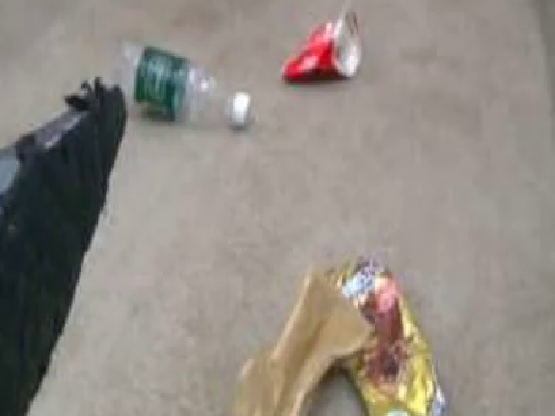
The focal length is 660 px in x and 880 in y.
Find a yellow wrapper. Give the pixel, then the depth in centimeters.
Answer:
[398, 369], 58.6 centimeters

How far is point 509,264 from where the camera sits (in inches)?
27.68

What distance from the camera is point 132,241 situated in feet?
2.354

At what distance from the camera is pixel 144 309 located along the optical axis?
25.65 inches

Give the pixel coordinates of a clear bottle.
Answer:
[174, 88]

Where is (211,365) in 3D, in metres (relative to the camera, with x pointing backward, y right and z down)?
(-0.607, -0.056, 0.103)

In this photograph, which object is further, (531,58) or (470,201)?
(531,58)

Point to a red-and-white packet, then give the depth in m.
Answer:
(322,53), 0.950 m

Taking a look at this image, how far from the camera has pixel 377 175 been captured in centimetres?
81.1

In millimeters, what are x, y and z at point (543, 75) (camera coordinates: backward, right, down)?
(-1004, 424, -158)

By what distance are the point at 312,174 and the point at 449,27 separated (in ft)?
1.463

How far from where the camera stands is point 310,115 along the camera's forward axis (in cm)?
90.2

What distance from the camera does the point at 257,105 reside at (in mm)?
920

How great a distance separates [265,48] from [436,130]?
303 mm

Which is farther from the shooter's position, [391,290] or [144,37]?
[144,37]

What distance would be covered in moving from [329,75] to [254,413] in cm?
55.8

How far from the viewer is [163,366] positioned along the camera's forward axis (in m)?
0.607

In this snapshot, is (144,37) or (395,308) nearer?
(395,308)

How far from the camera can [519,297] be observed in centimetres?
66.8

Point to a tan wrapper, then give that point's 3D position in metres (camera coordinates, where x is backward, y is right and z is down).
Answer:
(281,401), at (-0.522, 0.005, 0.110)

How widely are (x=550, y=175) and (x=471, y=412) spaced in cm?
34.7
